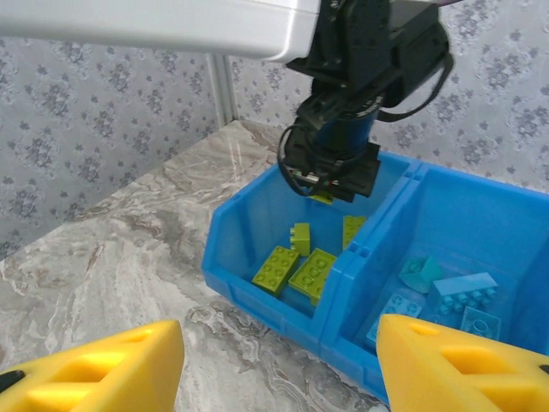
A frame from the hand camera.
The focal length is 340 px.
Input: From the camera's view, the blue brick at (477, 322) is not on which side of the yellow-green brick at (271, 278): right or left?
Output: Left
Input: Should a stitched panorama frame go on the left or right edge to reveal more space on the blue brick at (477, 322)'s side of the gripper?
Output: Right
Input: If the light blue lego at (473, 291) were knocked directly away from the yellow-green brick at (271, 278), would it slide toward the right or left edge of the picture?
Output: Right
